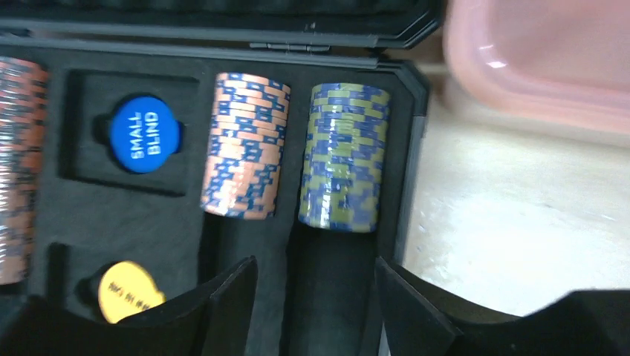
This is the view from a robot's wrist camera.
Estimate how far the yellow disc near (130, 294) sits to the left or right of the gripper tips.

Around 4.8 inches to the left.

whats the distance to the blue button near (145, 126) from the gripper fingers

roughly 5.6 inches

Quick sanity check: is the black case near (125, 215) closer than 7 inches to the end effector tips? Write 1 for yes and 0 for no.

1

Advance the TCP 1.5 inches along its approach direction: would it remain short of the yellow disc near (130, 294)? Write 1 for yes and 0 for no.

0

